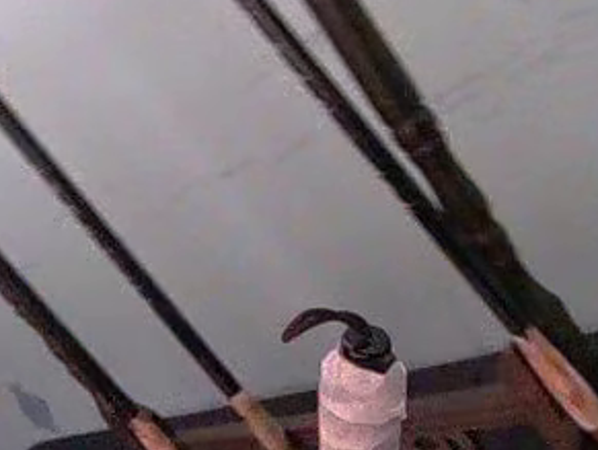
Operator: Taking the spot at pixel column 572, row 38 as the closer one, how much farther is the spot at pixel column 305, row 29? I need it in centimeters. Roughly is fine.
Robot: 6 cm
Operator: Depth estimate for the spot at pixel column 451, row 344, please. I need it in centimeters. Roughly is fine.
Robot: 51 cm
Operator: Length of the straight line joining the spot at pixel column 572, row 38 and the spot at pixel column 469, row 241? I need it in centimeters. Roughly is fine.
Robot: 17 cm
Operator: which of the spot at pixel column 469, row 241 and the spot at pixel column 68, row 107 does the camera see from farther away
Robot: the spot at pixel column 68, row 107
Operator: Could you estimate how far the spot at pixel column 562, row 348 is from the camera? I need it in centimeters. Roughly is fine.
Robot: 23 cm
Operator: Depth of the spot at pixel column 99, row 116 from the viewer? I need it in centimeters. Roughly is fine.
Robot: 53 cm
